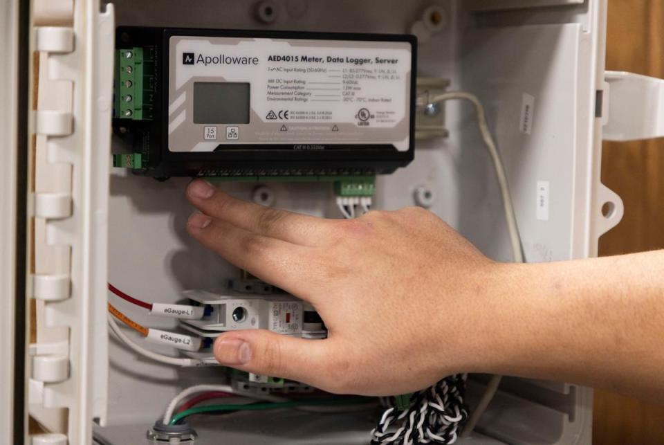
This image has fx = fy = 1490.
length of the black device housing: 17.0 cm
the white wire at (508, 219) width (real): 0.5 cm
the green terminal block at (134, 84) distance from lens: 82.7 cm
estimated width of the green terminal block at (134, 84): 2.2 cm
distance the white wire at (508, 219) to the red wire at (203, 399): 21.2 cm
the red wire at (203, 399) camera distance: 88.8 cm
